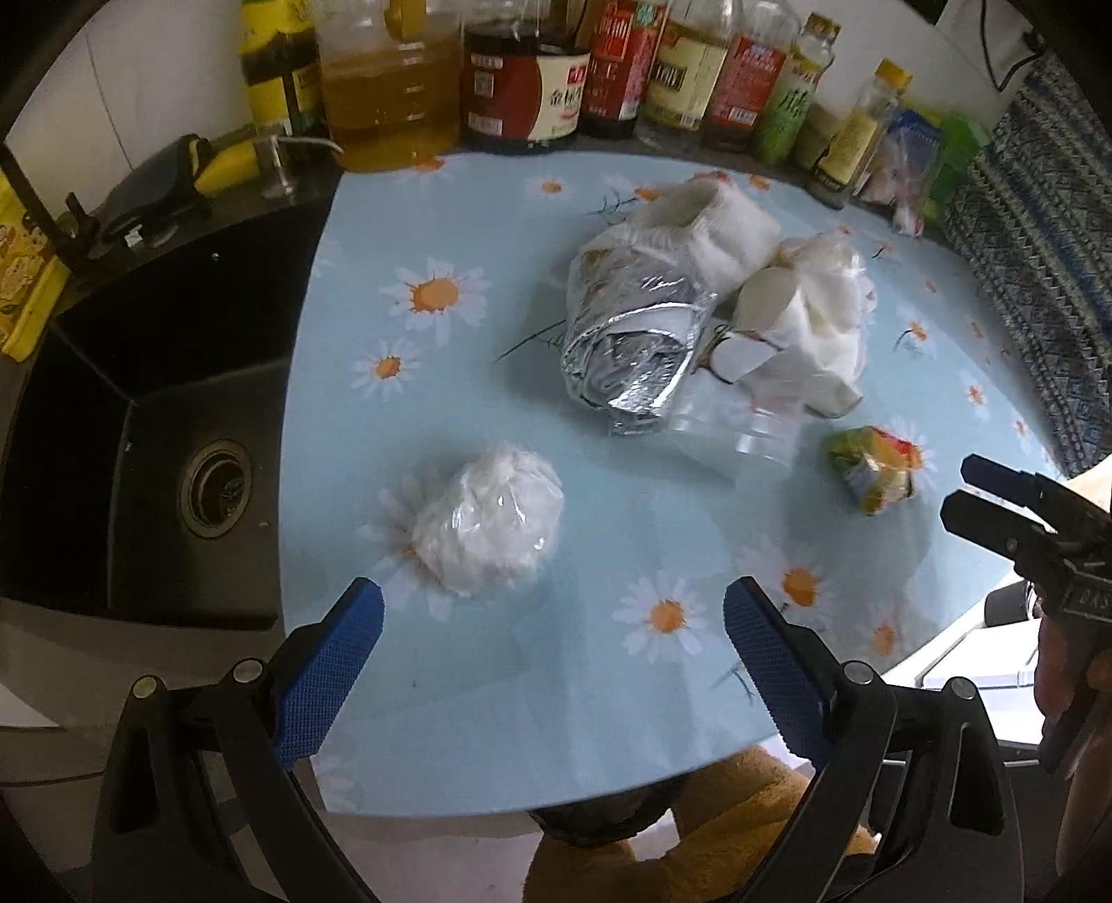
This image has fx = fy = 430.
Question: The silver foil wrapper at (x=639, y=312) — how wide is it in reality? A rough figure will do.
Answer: That'd be about 5 centimetres.

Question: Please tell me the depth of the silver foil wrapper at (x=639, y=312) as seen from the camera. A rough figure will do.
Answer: I'd say 16 centimetres.

